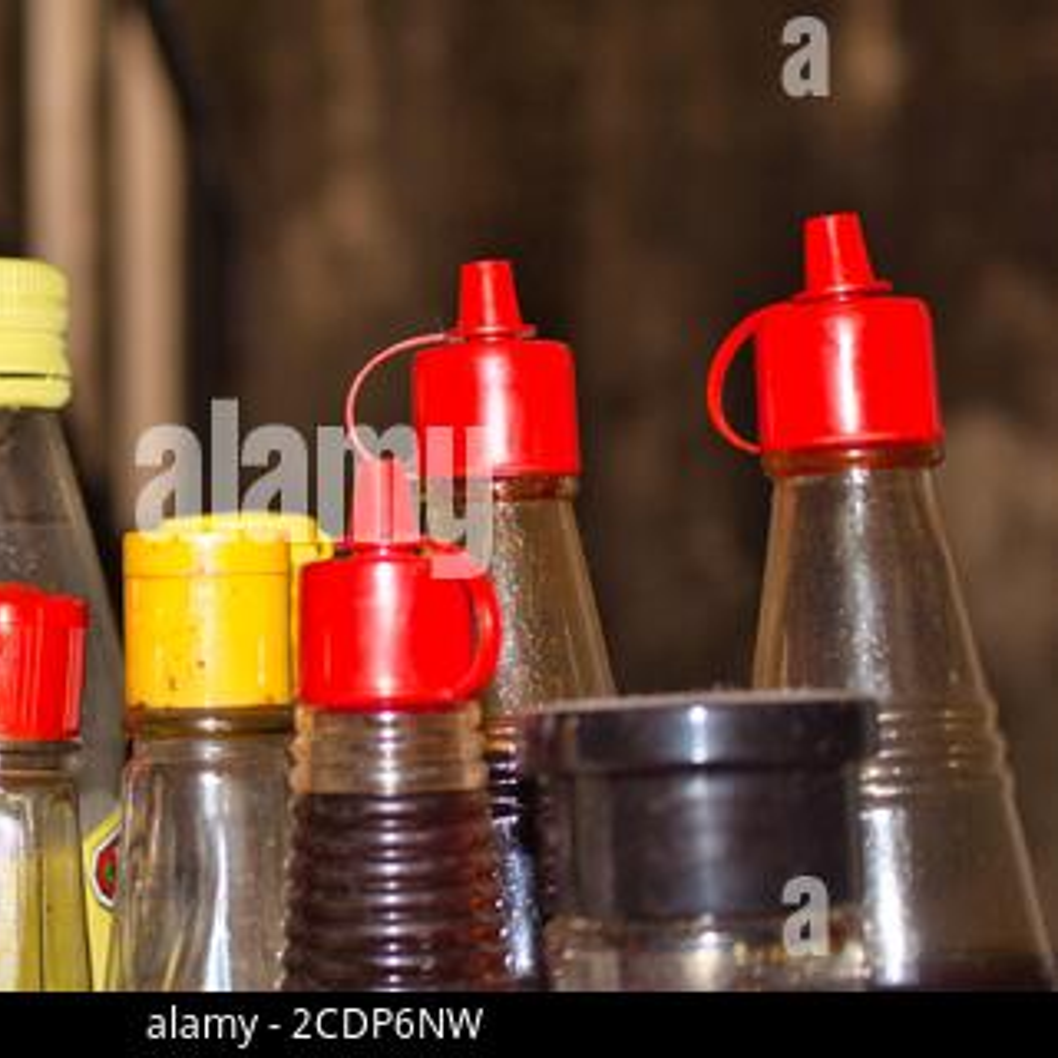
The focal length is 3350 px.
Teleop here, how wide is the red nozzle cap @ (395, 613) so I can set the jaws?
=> 3.5 cm
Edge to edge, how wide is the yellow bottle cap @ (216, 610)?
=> 3.8 cm
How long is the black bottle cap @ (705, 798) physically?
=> 5.4 cm
